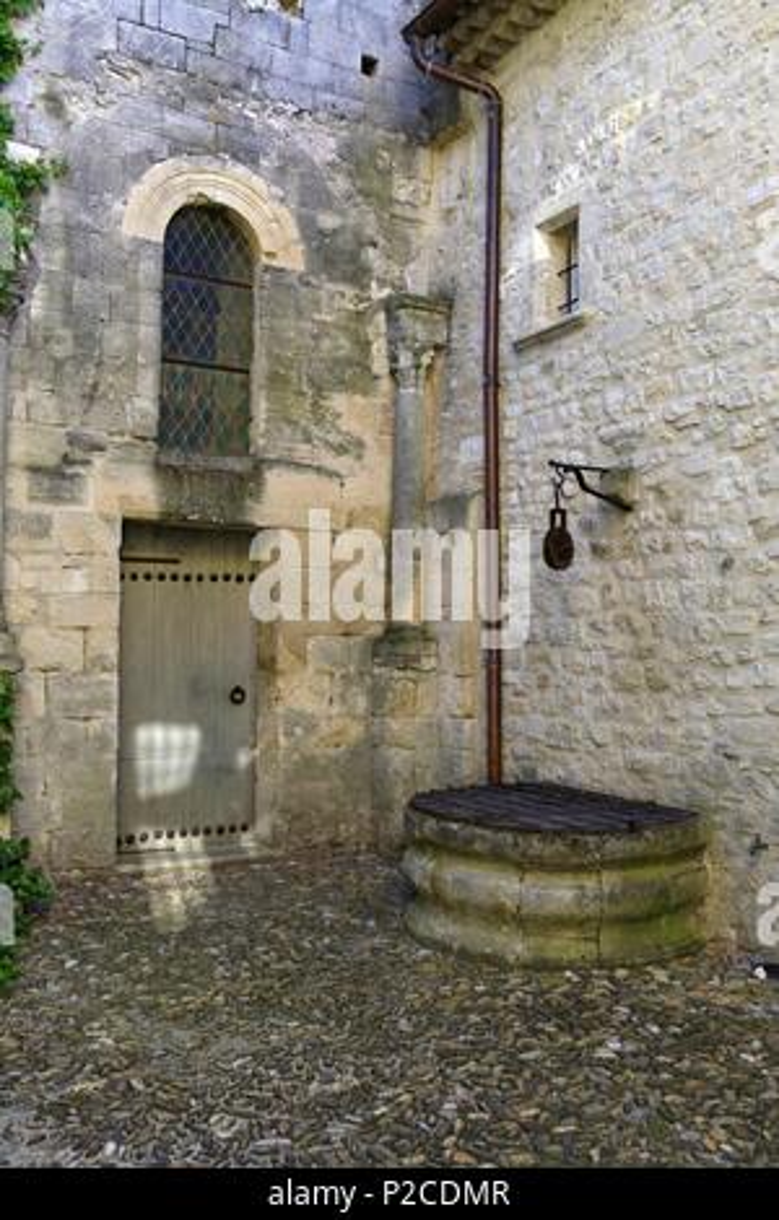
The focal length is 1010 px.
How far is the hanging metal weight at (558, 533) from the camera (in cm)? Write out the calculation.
Opposite edges: (558, 503), (558, 572)
Real size ≈ 35.0 cm
Apparent size = 572 − 503 = 69 px
Distance from the camera = focal length × real size / apparent size = 1010 × 35.0 / 69 = 512.3 cm
